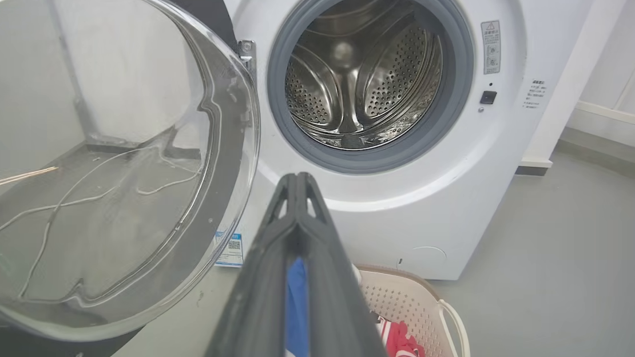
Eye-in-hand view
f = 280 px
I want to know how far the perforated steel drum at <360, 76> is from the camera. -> About 83.5 centimetres.
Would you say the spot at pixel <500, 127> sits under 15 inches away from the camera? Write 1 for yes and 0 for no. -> 0
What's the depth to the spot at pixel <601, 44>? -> The spot at pixel <601, 44> sits about 101.9 centimetres away.
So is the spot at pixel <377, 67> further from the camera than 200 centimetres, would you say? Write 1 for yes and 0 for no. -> 0
